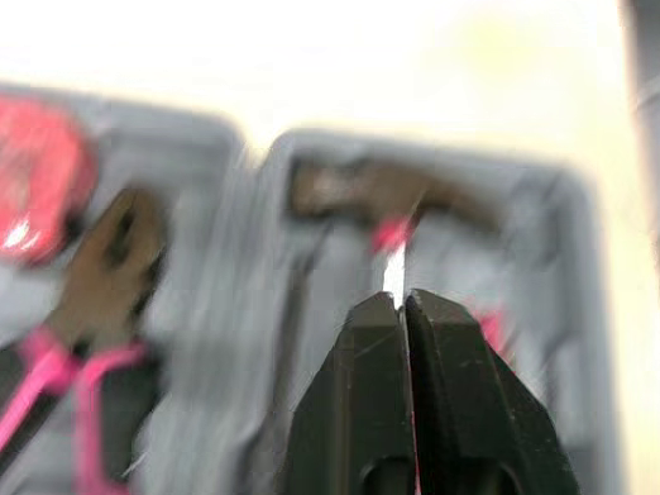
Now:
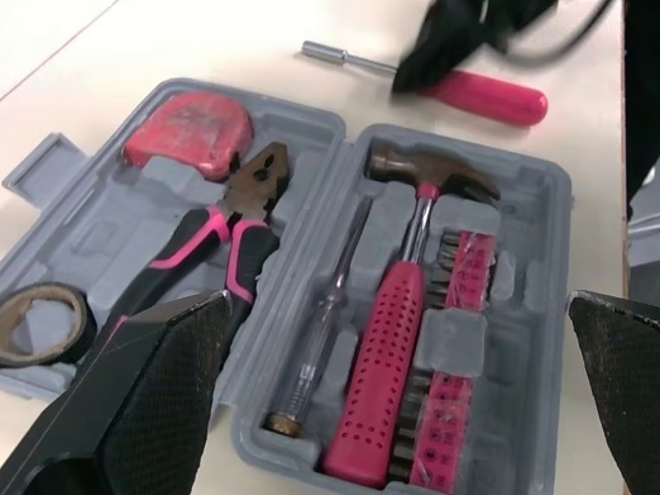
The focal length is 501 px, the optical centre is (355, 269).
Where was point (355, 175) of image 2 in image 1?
[275, 223]
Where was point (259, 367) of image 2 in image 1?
out of view
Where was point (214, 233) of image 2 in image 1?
[46, 393]
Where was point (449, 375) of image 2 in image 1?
out of view
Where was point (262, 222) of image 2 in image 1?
[130, 349]
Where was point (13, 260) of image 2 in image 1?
out of view
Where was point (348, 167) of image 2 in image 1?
[261, 212]
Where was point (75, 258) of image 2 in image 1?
out of view
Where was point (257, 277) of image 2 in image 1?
[133, 467]
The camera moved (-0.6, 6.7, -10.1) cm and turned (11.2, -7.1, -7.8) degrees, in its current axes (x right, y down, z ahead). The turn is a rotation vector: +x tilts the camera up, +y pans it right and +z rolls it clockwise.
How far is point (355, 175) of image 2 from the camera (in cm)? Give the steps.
In image 1: (275, 223)
Lens distortion: small
Corrected for the turn = (275, 223) rotated by (-11.2, 7.1, 7.8) degrees = (338, 315)
Disparity in y = 315 − 175 = 140 px
Pixels from centre = 315 − 269 = 46 px
Depth = (focal length × move down − pixels from centre × move ahead) ÷ disparity = (501 × 6.7 − 46 × (-10.1)) ÷ 140 = (3356.7 − (-464.6)) ÷ 140 = 3821.3 ÷ 140 = 27.3 cm
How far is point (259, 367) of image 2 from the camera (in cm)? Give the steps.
In image 1: out of view, so can't triangulate
Depth ≈ 20.5 cm
